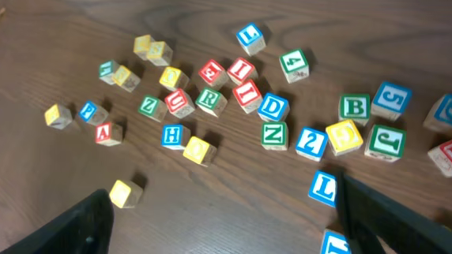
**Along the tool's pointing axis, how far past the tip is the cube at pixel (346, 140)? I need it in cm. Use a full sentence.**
The along-axis distance from the fingertips to the cube at pixel (346, 140) works out to 17.2 cm.

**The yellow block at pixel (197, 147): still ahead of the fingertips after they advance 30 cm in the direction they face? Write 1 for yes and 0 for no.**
0

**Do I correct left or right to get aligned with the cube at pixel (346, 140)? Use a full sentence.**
With the gripper as reference, the cube at pixel (346, 140) sits to the right.

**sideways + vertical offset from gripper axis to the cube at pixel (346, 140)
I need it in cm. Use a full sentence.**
The sideways and vertical offset from the gripper's axis to the cube at pixel (346, 140) is 14.4 cm to the right and 7.6 cm down.

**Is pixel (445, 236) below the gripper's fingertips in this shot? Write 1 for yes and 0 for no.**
1.

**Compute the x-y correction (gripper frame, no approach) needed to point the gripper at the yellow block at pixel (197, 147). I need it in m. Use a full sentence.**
The sideways and vertical offset from the gripper's axis to the yellow block at pixel (197, 147) is 0.025 m to the left and 0.116 m down.

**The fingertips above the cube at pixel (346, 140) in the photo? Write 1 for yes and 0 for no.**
0.

